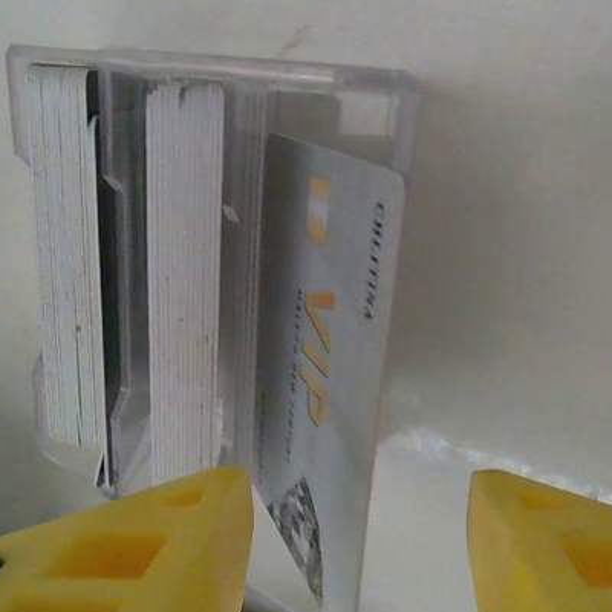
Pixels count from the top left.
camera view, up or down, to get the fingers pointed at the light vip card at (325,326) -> Up.
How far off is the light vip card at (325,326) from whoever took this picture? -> About 10.9 centimeters.
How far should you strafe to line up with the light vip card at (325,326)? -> 0.6 centimeters left.
